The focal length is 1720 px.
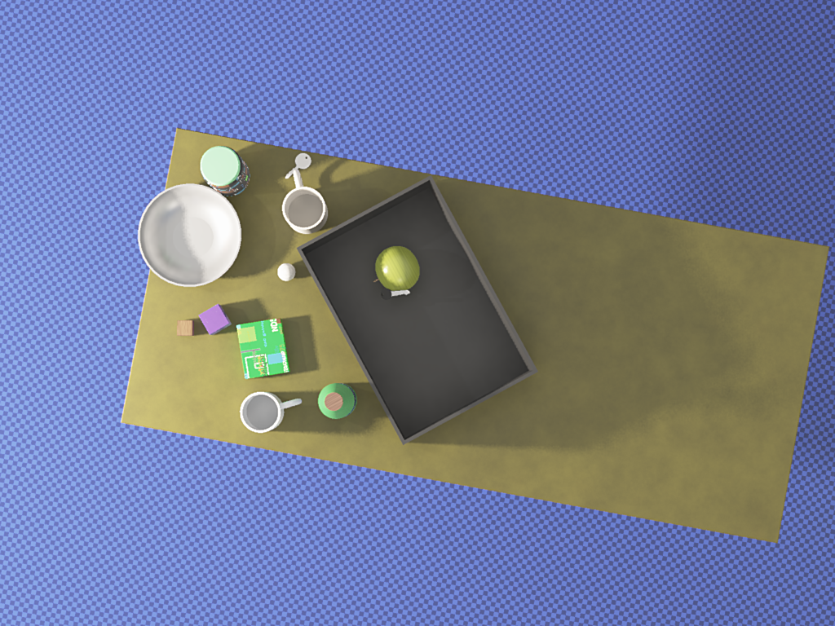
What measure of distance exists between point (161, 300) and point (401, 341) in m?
0.431

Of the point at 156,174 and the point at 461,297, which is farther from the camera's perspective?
the point at 156,174

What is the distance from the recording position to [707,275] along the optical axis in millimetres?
3046

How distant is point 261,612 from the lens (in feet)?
12.519

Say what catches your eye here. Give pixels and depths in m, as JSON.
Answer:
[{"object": "key", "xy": [300, 163], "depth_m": 3.050}, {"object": "mug", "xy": [264, 411], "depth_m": 3.033}]

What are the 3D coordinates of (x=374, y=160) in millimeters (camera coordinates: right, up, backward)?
(-96, 340, -3855)

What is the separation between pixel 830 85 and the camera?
386.2 cm

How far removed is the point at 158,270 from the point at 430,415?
0.539 m

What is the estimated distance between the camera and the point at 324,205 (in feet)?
9.715

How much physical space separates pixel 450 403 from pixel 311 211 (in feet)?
1.369

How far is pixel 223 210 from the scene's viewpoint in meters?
3.030

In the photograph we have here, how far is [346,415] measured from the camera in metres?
2.897

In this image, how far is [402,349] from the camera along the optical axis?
303.8 centimetres

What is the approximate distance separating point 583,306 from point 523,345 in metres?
0.180

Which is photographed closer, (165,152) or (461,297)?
(461,297)

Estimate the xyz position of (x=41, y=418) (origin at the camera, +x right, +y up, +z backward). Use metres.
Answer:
(-0.834, -0.235, -3.833)

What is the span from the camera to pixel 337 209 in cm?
305.1
